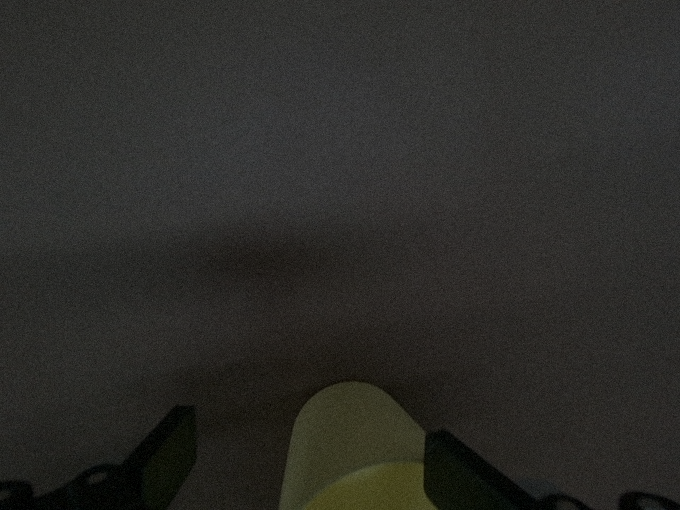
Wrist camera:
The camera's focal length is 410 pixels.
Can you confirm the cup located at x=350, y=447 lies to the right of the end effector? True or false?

true

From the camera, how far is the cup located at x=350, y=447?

roughly 5.5 inches

